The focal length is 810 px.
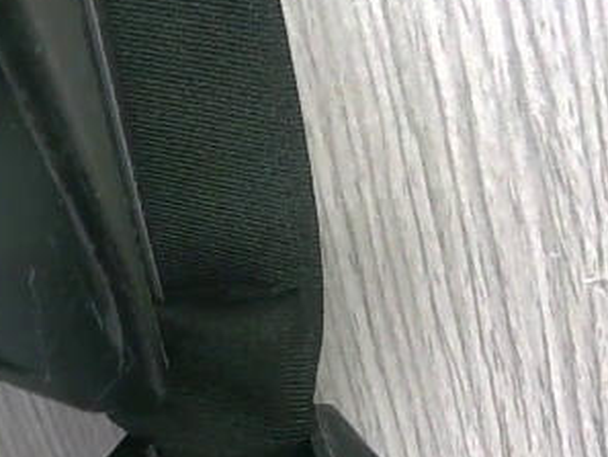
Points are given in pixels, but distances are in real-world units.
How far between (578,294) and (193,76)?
78mm

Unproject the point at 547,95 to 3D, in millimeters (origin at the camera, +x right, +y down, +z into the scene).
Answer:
(41, -22, 139)

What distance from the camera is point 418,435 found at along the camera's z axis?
15.2 centimetres

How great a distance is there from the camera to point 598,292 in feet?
0.485

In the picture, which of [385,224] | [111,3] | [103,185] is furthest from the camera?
[385,224]

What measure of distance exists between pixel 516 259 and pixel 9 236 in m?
0.091

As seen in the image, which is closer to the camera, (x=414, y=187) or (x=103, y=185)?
(x=103, y=185)

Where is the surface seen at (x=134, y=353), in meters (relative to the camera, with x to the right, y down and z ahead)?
(-0.023, 0.017, 0.106)

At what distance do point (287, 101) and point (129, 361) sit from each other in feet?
0.164

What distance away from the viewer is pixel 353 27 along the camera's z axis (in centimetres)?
13.5

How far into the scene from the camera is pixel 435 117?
13.9 centimetres

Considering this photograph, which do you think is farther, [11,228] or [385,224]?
[385,224]

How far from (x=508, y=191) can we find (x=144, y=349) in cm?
7.1

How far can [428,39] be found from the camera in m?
0.136

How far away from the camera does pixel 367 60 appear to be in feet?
0.446

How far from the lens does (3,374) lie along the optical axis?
0.104m

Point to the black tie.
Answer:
(224,130)

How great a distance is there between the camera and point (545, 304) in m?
0.148
